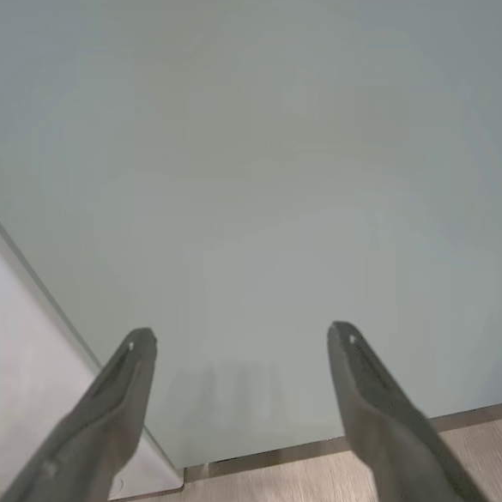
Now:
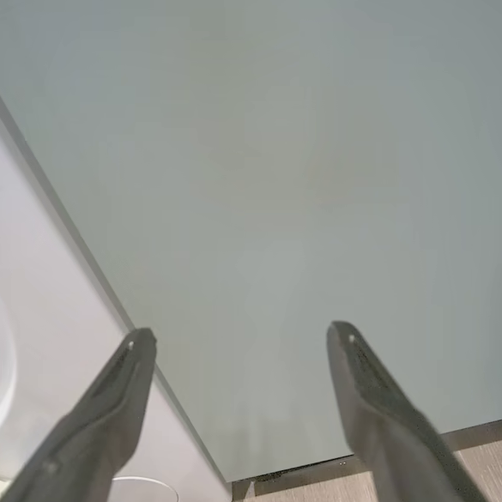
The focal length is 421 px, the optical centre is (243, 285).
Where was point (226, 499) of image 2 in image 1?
[177, 484]
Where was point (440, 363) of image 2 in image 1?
[424, 351]
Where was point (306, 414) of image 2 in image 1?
[268, 402]
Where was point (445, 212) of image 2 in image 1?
[459, 174]
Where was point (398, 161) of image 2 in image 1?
[410, 101]
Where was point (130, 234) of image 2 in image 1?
[40, 181]
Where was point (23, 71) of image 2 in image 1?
out of view
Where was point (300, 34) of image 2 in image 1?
out of view
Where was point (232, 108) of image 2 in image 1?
out of view
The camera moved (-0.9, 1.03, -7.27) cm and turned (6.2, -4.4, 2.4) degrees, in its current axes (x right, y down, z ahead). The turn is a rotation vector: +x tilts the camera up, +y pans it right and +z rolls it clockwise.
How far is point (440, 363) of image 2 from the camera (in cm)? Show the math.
Same point in image 1: (424, 351)
Lens distortion: small
Corrected for the turn = (424, 351) rotated by (-6.2, 4.4, -2.4) degrees = (472, 393)
Parallax in x = 472 - 440 = 32 px
Pixels from centre = 472 - 243 = 229 px
Depth = (focal length * move right - pixels from centre * move ahead) / parallax = (421 * (-0.9) - 229 * (-7.27)) / 32 = (-378.9 - (-1664.83)) / 32 = 1285.93 / 32 = 40.2 cm
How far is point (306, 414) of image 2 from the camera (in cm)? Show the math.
Same point in image 1: (268, 402)
Lens distortion: small
Corrected for the turn = (268, 402) rotated by (-6.2, 4.4, -2.4) degrees = (308, 452)
Parallax in y = 452 - 414 = 38 px
Pixels from centre = 452 - 285 = 167 px
Depth = (focal length * move down - pixels from centre * move ahead) / parallax = (421 * 1.03 - 167 * (-7.27)) / 38 = (433.63 - (-1214.09)) / 38 = 1647.72 / 38 = 43.4 cm
